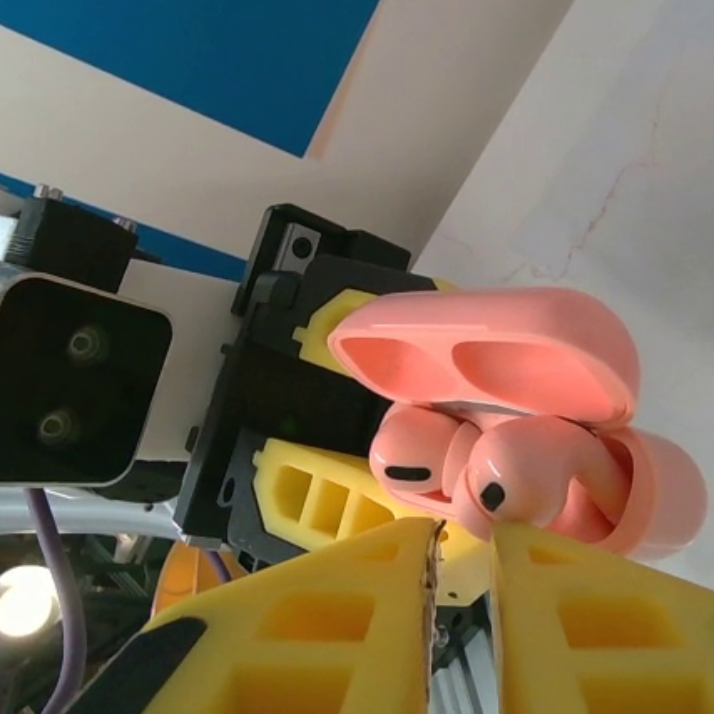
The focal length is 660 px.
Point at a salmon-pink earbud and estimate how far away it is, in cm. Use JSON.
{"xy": [527, 462], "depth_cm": 9.4}
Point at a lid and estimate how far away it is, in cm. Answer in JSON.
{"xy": [530, 350], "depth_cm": 9.3}
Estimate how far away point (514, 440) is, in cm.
9.7
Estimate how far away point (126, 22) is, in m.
0.529
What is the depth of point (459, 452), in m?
0.106
